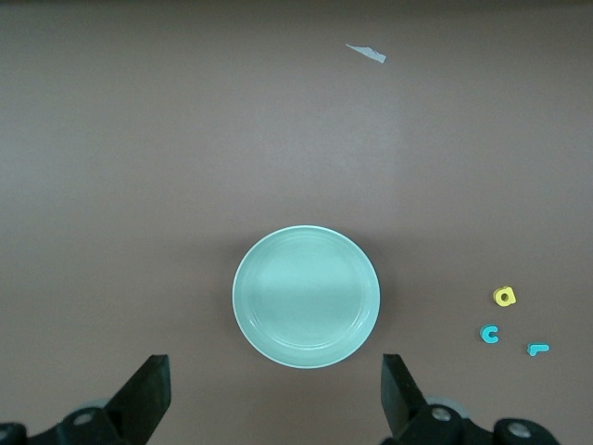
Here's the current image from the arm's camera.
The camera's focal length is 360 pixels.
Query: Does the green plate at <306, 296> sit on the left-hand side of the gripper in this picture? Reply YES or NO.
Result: NO
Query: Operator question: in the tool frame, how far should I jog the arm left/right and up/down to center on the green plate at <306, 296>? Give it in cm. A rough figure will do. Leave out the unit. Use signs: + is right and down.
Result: (2, 6)
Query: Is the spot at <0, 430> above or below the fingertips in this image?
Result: below
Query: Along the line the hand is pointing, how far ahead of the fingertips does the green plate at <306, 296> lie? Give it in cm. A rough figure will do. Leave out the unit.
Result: 33
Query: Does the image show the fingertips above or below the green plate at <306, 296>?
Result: below
